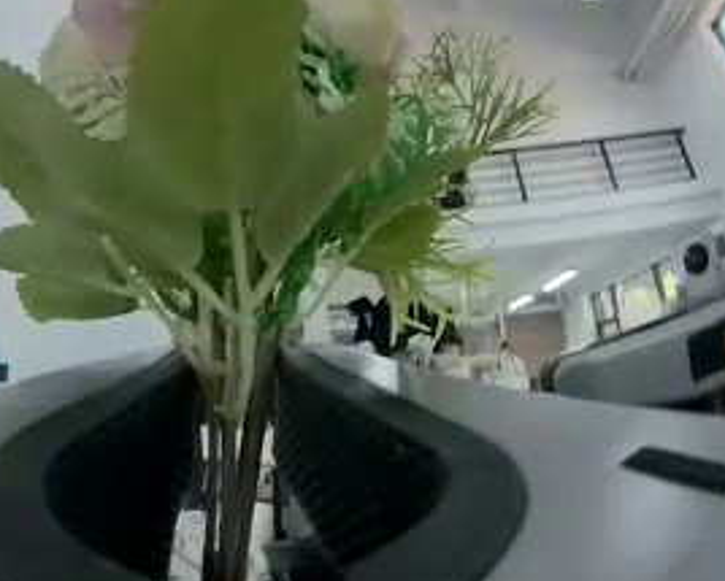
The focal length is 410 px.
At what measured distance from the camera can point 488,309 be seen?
204.91 inches

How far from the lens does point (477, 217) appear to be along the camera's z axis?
17.384 feet

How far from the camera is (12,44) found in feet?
3.790

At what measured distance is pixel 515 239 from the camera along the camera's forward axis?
5.330m

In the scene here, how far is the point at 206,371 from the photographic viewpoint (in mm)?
100

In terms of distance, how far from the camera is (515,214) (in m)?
5.301

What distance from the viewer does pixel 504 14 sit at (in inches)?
209.13
